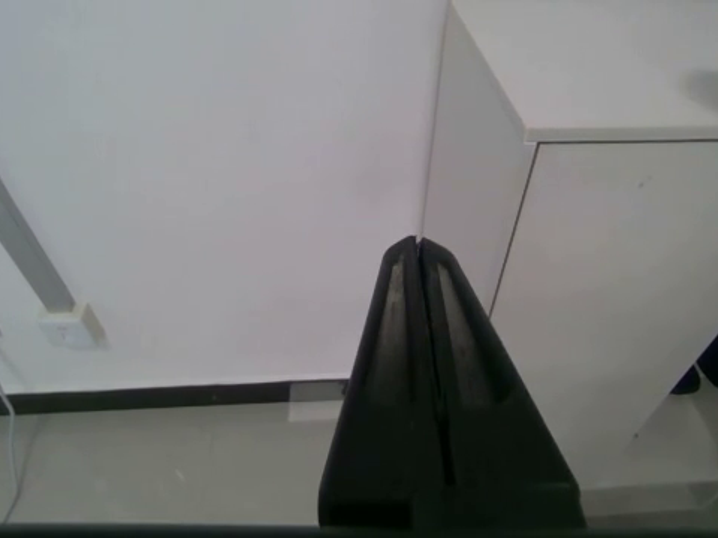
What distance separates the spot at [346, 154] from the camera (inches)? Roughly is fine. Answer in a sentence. Seen from the camera, the spot at [346, 154] lies at a depth of 27 in.
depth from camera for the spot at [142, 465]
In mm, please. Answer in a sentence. The distance from the camera to the spot at [142, 465] is 1034 mm.
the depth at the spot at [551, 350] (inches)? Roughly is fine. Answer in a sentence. The z-distance from the camera to the spot at [551, 350] is 20 in.
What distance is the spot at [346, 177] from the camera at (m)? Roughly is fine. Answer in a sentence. From where the picture was taken, the spot at [346, 177] is about 0.71 m away.
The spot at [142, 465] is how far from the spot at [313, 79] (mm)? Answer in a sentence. As the crow flies, the spot at [313, 79] to the spot at [142, 465] is 868 mm.
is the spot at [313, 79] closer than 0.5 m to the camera no
